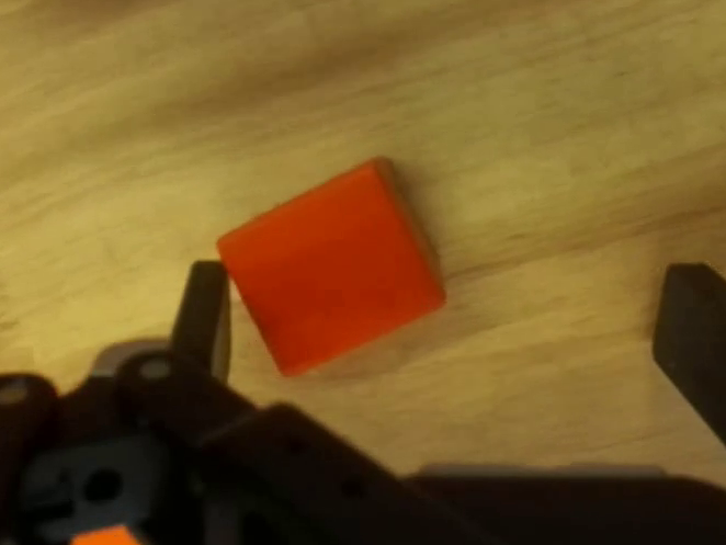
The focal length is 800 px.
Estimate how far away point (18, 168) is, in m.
0.181
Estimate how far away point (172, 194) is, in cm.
17.6
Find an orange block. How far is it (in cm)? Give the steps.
Pixel: (330, 262)
Edge pixels: (248, 310), (417, 228)
Span in the image = √((417 - 248)² + (310 - 228)²) = 188 px
Physical span ≈ 3.6 cm
Depth = focal length × physical span / span in the image = 800 × 3.6 / 188 = 15.3 cm
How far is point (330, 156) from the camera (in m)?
0.170
